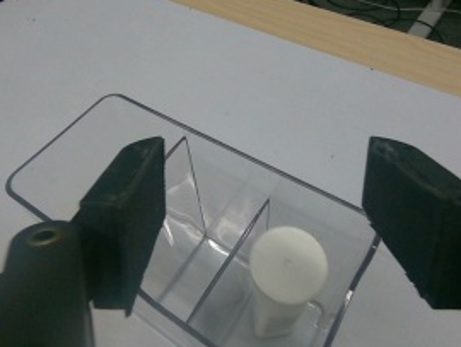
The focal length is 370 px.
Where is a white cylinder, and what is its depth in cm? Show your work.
Pixel: (289, 260)
Edges: (252, 282), (327, 278)
Apparent size = √((327 - 252)² + (282 - 278)²) = 75 px
Real size ≈ 2.4 cm
Depth = focal length · real size / apparent size = 370 · 2.4 / 75 = 11.8 cm
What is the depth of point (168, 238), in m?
0.230
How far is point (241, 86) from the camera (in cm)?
31.4
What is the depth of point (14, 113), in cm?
30.8
